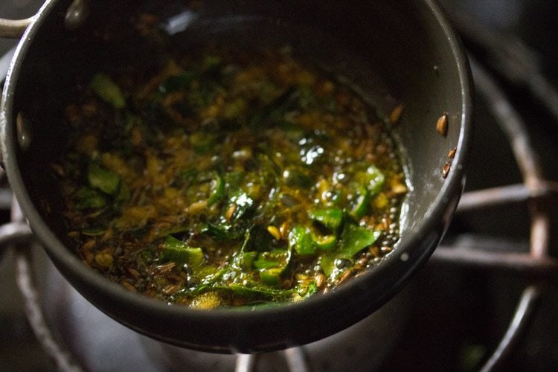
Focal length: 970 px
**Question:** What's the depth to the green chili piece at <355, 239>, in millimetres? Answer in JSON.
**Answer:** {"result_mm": 244}

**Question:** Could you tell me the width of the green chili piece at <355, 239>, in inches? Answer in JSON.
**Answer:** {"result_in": 0.3}

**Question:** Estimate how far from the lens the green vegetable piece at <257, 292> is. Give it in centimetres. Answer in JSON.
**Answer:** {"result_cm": 22.9}

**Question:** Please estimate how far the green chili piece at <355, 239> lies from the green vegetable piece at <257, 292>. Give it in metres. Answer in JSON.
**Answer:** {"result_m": 0.031}

